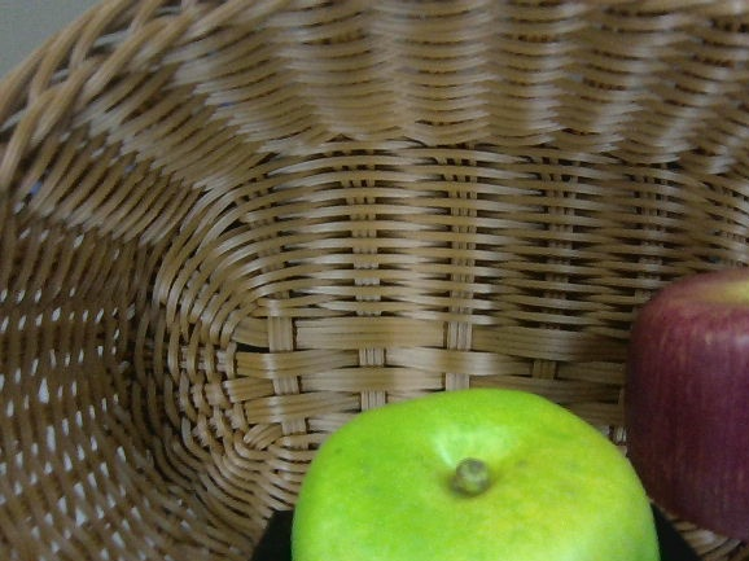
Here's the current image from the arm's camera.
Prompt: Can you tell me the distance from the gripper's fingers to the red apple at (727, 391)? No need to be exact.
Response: 8 cm

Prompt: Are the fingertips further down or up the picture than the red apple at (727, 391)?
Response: down

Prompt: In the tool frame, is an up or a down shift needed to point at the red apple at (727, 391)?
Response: up

